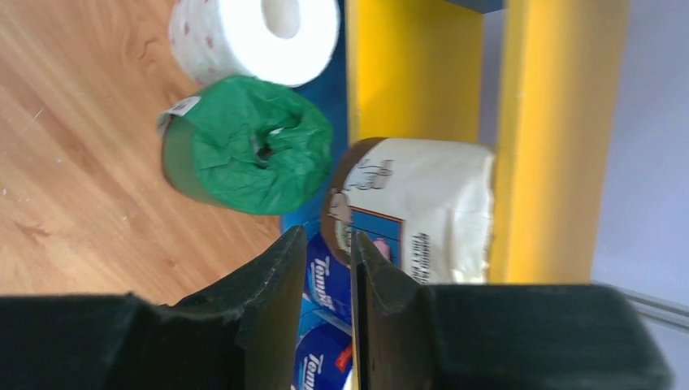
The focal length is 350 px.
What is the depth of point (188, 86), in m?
0.335
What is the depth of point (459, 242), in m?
0.190
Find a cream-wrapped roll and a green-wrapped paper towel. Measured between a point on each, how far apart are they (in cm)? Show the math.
Cream-wrapped roll: at (266, 40), depth: about 25.9 cm
Green-wrapped paper towel: at (247, 134), depth: about 25.3 cm
Offset across the image: about 7.3 cm
Depth offset = 25.9 - 25.3 = 0.6 cm
Straight-line distance = sqrt(offset across the image^2 + depth offset^2) = sqrt(7.3^2 + 0.6^2) = 7.3 cm
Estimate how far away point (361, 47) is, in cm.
28.4
